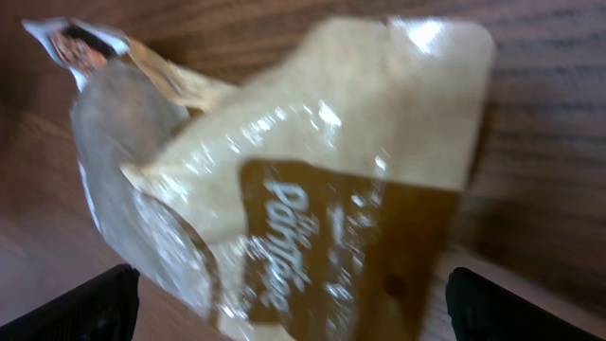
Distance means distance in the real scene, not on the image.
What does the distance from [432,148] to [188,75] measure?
0.130m

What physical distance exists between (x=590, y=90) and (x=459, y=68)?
3.5 cm

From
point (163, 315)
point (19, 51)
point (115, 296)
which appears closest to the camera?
point (115, 296)

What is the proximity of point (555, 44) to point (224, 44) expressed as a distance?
135mm

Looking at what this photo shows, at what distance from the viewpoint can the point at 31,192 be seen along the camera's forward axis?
1.024ft

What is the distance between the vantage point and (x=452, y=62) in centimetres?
10.3

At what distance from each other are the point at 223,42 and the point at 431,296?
0.492 ft

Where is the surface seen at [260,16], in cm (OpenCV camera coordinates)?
(-1.9, -7.2, 14.4)

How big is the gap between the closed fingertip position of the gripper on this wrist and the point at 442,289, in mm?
58

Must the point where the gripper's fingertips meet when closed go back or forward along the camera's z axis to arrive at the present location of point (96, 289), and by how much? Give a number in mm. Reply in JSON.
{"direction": "back", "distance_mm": 19}

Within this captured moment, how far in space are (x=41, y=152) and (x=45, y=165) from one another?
1.4 cm

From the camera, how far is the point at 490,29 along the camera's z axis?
9.8 cm

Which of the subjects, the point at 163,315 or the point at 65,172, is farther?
the point at 65,172

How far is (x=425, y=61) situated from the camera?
4.18 inches

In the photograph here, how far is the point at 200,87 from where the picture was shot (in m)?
0.161

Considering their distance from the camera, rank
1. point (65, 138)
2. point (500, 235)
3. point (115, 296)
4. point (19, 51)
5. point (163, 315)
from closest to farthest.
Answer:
1. point (115, 296)
2. point (500, 235)
3. point (163, 315)
4. point (65, 138)
5. point (19, 51)

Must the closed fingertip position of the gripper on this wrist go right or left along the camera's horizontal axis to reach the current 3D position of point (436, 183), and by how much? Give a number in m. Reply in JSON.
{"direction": "right", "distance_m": 0.048}

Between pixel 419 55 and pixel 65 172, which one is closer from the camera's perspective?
pixel 419 55

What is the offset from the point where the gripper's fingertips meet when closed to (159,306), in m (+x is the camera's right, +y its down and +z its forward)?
(-0.098, 0.061, 0.118)

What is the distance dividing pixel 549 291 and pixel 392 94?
0.082 meters

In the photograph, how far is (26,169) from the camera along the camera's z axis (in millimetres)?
311

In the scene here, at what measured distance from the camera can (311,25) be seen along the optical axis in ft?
0.429

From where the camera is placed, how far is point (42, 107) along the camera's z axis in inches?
10.91

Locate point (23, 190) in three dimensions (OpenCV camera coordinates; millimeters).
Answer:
(-294, 23, 323)

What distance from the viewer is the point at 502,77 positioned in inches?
3.87

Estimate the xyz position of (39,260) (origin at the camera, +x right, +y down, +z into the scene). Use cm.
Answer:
(-27.7, 9.7, 32.3)

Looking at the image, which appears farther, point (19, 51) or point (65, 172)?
point (19, 51)
